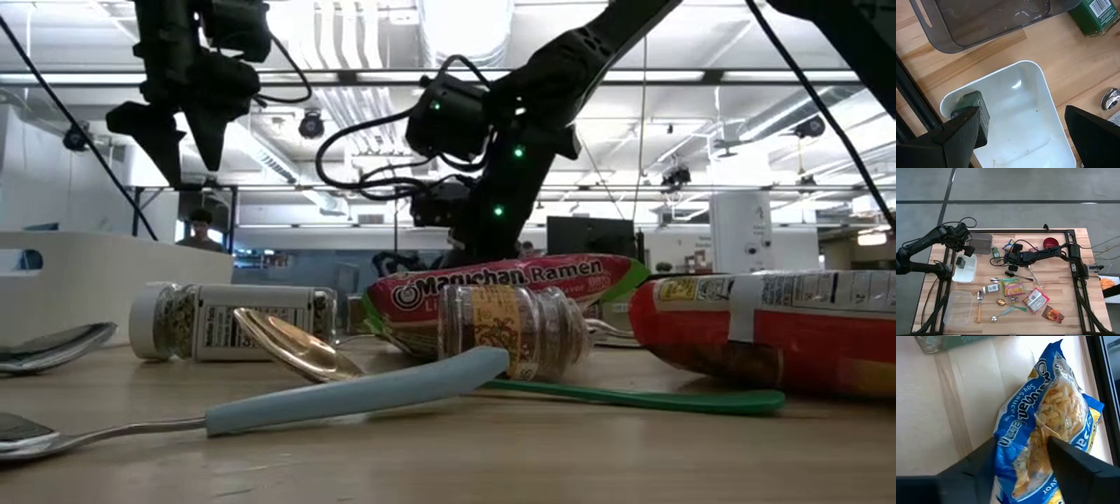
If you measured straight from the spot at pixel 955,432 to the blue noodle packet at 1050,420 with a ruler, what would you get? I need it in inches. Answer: approx. 2.8 inches
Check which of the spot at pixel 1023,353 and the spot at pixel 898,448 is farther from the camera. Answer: the spot at pixel 1023,353
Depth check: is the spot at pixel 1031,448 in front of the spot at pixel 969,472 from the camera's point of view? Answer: no
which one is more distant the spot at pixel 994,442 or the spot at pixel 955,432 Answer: the spot at pixel 955,432
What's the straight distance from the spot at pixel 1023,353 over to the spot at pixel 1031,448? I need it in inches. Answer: approx. 4.5 inches
